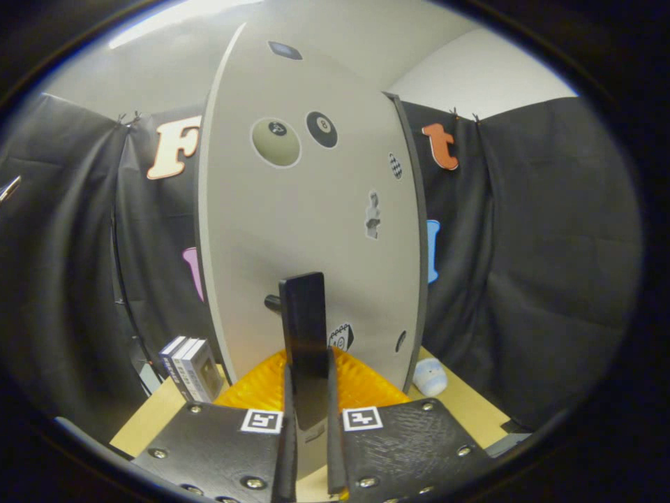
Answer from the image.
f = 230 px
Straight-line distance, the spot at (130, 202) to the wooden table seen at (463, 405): 59.4 inches.
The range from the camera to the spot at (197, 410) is 2.2 inches.
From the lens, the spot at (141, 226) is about 25.1 inches away.
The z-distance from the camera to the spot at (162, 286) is 26.3 inches.
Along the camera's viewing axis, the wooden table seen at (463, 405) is 20.1 inches out.
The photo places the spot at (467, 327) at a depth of 42.7 inches.
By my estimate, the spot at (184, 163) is 26.5 inches from the camera.
